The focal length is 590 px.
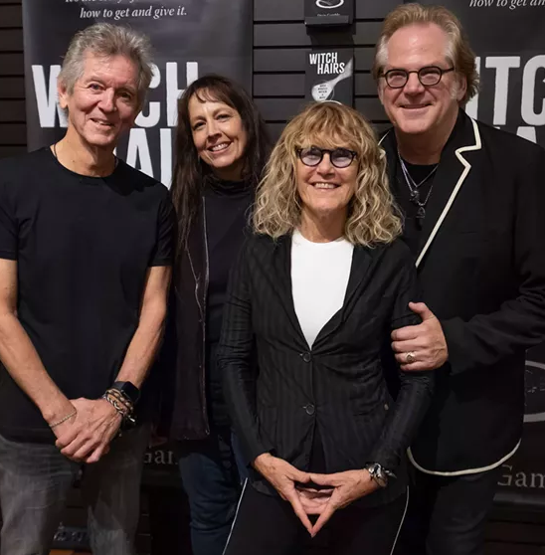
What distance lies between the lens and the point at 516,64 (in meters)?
2.19

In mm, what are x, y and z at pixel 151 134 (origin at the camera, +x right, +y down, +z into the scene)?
(-502, -593, 2459)

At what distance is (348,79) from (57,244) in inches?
52.3

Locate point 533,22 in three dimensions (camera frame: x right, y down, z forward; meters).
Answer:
(0.96, -0.94, 2.17)

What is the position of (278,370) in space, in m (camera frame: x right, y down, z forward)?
(0.02, 0.22, 1.43)

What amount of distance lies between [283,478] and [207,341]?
21.8 inches

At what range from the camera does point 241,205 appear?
1832mm

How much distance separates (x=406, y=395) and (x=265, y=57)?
1544 mm

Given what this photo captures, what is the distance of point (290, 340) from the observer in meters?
1.41

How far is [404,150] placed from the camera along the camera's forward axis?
1.64 m

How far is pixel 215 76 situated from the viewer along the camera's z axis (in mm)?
1822

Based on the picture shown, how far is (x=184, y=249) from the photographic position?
1.81m

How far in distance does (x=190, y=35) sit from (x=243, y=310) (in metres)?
1.37

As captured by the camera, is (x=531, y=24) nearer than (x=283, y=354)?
No

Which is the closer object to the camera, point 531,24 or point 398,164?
point 398,164

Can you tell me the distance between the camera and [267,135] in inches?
74.8

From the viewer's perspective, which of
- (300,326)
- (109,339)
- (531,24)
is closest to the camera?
(300,326)

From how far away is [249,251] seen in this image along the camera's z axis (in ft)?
4.93

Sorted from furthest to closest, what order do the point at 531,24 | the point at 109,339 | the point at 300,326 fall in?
1. the point at 531,24
2. the point at 109,339
3. the point at 300,326

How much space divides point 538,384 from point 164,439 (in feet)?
4.84

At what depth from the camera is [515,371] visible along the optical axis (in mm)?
1653

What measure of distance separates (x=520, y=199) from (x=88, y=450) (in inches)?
52.6

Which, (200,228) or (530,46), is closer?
(200,228)
